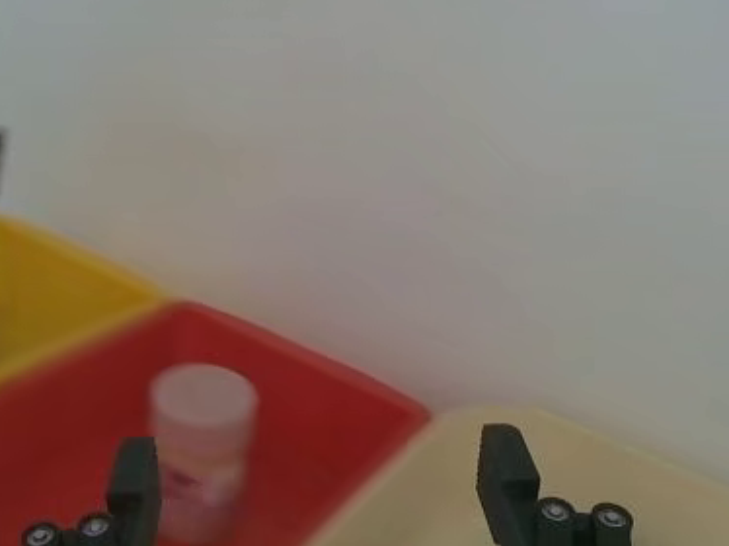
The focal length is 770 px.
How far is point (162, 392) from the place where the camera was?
36.0 centimetres

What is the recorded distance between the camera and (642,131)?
387 millimetres

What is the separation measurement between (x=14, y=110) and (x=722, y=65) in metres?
0.493

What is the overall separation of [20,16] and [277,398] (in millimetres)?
356

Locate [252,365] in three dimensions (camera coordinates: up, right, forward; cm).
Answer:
(-5.5, -6.7, 45.2)

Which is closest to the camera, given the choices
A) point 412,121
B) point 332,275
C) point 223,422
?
point 223,422

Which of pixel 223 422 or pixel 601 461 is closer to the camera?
pixel 223 422

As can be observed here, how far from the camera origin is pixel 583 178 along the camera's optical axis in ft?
1.334

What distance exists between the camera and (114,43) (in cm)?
52.3

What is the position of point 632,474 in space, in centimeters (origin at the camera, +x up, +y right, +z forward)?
(-10.4, 13.7, 41.1)

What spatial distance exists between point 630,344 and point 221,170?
10.78 inches

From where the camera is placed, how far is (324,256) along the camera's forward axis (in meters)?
0.493

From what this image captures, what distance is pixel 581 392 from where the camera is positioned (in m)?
0.441

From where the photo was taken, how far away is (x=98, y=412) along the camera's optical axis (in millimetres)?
423

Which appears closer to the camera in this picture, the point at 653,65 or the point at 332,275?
the point at 653,65

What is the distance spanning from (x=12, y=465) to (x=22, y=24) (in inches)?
13.78

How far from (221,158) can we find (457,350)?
0.198m

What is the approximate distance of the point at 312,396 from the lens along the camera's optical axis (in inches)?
17.20

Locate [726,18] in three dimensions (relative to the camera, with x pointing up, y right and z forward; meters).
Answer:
(0.113, 0.159, 0.358)

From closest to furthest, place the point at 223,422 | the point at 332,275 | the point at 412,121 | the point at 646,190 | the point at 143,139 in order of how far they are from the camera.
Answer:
the point at 223,422
the point at 646,190
the point at 412,121
the point at 332,275
the point at 143,139

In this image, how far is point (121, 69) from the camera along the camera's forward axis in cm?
52.6

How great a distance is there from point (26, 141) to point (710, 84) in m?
0.482
